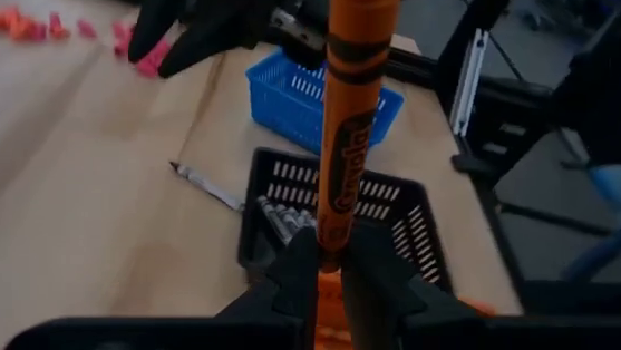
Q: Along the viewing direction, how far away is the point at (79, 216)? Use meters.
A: 0.270 m
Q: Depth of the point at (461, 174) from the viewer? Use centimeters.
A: 45.6 cm
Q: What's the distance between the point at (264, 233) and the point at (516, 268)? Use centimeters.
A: 26.1 cm
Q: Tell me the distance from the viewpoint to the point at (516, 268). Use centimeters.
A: 37.0 cm
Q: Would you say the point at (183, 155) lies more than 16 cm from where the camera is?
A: yes
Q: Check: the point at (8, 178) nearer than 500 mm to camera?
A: yes
